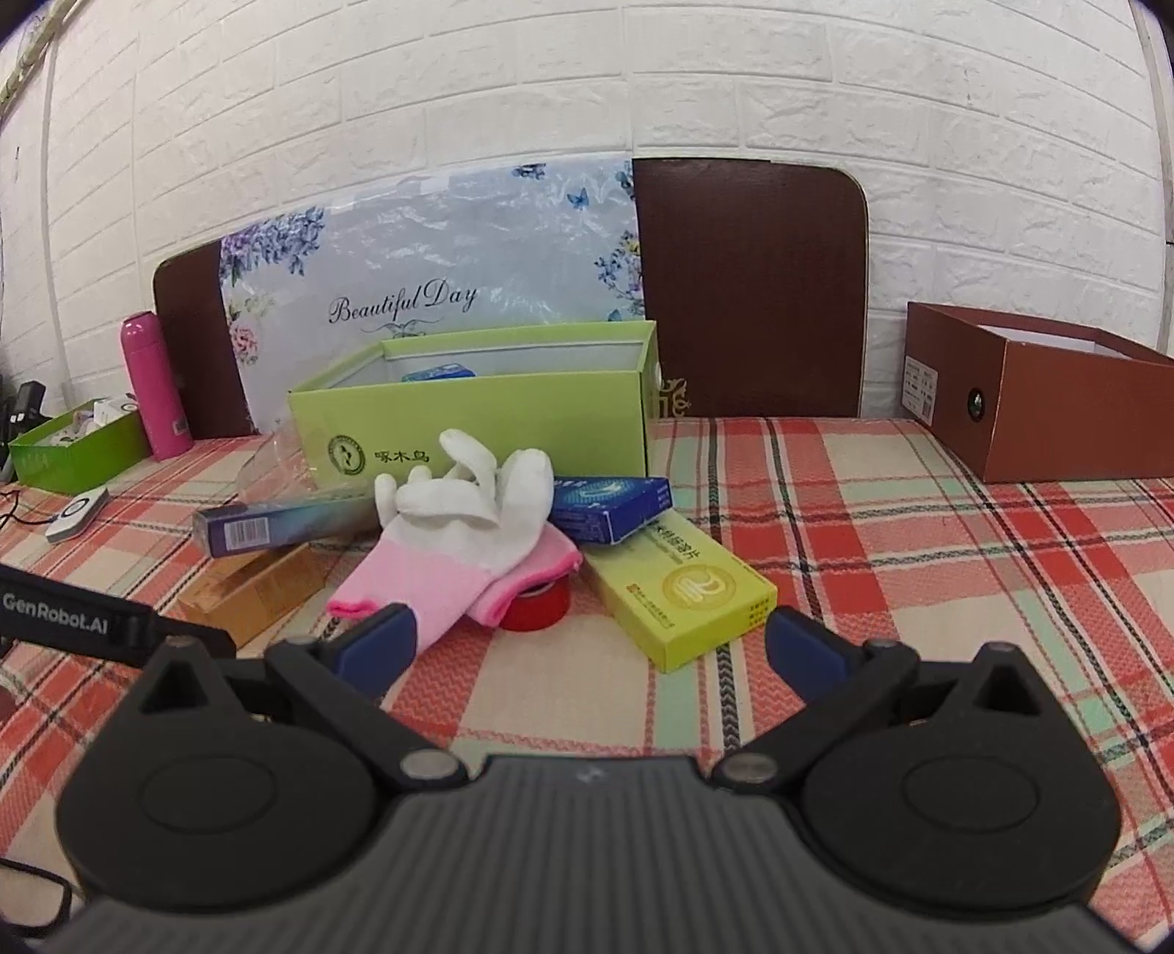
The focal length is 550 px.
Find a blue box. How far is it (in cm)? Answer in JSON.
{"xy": [593, 508], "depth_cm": 27.7}
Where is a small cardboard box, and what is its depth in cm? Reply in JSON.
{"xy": [572, 392], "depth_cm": 34.2}
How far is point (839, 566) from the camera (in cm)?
28.6
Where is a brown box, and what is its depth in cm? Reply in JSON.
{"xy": [1029, 398], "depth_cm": 29.6}
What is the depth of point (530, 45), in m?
0.402
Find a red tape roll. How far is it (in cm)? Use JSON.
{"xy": [540, 607], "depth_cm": 26.3}
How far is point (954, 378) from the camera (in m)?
0.368
